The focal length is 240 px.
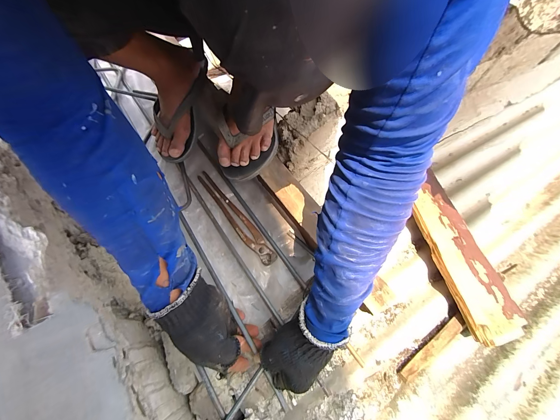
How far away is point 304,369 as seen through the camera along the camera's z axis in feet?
0.941

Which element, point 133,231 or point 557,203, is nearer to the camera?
point 133,231

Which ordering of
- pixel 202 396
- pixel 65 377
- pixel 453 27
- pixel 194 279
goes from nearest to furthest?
pixel 453 27 < pixel 65 377 < pixel 194 279 < pixel 202 396

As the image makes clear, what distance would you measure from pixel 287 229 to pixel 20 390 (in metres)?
0.375

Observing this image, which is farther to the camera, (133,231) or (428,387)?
(428,387)

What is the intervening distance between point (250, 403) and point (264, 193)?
362 mm

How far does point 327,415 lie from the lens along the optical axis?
0.379 m

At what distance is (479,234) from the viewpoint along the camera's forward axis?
606 mm

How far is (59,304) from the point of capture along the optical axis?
0.626ft

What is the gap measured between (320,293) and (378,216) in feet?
0.369

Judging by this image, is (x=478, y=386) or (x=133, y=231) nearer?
(x=133, y=231)

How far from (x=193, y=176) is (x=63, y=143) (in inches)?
12.23

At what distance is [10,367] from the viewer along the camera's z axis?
6.01 inches

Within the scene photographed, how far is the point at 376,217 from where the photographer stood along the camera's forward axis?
0.734 feet

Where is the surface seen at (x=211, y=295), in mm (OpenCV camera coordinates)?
(-88, 110, 311)

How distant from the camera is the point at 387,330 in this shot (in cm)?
46.6

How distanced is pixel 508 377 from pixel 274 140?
61.5cm

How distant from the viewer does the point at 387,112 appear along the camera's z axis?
171 millimetres

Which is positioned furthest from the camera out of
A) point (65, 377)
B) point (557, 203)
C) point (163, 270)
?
point (557, 203)

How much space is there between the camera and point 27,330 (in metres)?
0.169

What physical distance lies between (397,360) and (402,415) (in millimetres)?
79

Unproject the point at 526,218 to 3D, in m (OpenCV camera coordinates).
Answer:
(0.654, 0.022, 0.641)

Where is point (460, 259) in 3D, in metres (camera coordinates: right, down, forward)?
(0.369, 0.101, 0.493)
